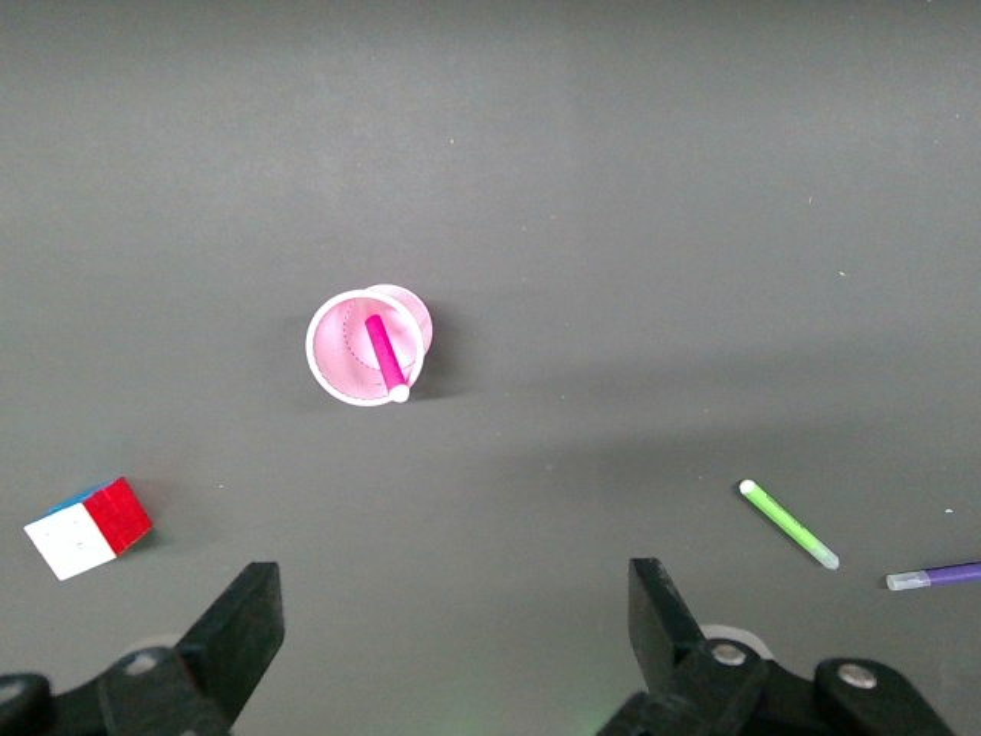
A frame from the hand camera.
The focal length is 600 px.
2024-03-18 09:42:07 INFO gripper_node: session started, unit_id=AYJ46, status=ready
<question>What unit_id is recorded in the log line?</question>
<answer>The recorded unit_id is AYJ46.</answer>
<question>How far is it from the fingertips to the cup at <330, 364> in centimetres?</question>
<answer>About 35.0 cm</answer>
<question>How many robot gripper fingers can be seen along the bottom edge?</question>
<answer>Two fingers</answer>
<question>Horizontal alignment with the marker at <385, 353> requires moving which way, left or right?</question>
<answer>Left</answer>
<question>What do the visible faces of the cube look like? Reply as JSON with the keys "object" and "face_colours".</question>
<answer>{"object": "cube", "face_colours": ["white", "red", "blue"]}</answer>
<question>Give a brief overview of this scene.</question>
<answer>A plain grey surface is seen from above, with a black two-fingered gripper at the bottom of the view. A pink cup holding a stick-like pink item stands near the middle, and a cube with coloured faces sits to the left. A green marker-like item and a purple one, partly cut off by the edge, lie on the right.</answer>
